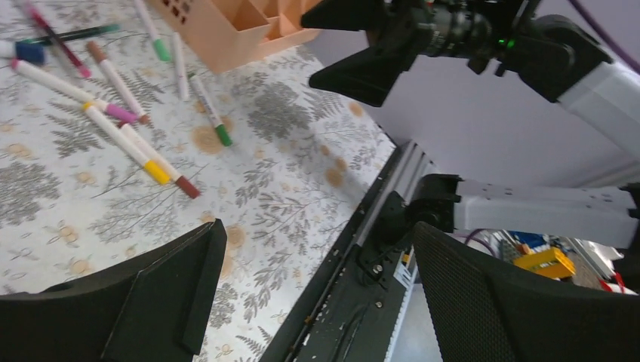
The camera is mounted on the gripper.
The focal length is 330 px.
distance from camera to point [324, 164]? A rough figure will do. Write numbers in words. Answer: Fifty-seven centimetres.
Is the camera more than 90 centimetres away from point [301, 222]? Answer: Nope.
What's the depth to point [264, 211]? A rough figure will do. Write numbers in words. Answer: Forty-five centimetres.
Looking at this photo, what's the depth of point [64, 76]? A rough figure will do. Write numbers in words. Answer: Thirty-seven centimetres.
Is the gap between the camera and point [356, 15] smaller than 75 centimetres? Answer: Yep.
